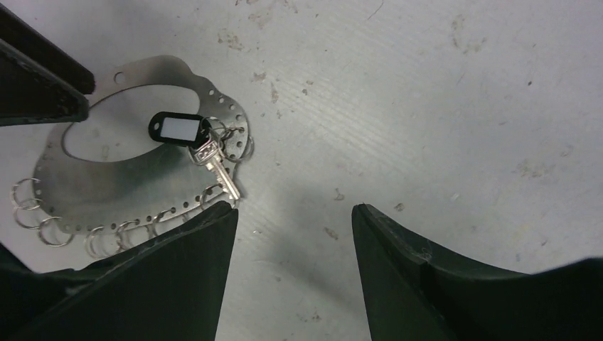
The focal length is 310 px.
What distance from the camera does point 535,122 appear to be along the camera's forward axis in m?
0.177

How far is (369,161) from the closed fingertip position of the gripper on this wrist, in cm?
6.8

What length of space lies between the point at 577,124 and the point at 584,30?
0.054m

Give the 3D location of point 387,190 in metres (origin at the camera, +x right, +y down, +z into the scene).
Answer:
(0.054, 0.012, 0.190)

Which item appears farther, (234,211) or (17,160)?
(17,160)

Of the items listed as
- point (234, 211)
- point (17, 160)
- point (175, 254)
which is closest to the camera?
point (175, 254)

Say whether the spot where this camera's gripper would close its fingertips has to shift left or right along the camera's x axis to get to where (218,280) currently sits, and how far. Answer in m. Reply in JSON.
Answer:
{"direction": "left", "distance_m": 0.028}

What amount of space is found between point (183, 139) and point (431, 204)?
0.543 feet

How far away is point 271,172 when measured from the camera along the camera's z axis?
0.203 meters

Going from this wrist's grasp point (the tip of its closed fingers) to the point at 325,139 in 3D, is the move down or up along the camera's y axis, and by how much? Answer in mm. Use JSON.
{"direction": "up", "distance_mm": 38}

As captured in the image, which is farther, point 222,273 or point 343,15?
point 343,15

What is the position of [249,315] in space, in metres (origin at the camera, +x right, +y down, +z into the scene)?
(-0.033, 0.096, 0.201)

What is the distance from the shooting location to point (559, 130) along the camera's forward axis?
17.5 centimetres

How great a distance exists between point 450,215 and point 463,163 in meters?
0.032

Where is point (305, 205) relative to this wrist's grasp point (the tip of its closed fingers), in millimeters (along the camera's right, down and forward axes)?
(7, 5, 49)

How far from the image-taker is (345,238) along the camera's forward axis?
0.193m

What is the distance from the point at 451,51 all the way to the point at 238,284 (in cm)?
20.0

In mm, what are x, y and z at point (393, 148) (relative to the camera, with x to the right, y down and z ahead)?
(58, -13, 191)

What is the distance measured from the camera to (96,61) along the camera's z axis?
0.231 m

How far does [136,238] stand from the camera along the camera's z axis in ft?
0.716

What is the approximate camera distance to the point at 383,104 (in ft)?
0.633

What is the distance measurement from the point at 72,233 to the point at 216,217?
177 mm

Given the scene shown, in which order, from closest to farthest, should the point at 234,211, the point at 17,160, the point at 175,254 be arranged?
the point at 175,254, the point at 234,211, the point at 17,160

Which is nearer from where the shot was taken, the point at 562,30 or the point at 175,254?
the point at 175,254

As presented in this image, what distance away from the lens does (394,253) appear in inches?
3.39

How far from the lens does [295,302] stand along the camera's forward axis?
19.7cm

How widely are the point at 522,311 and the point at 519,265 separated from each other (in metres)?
0.167
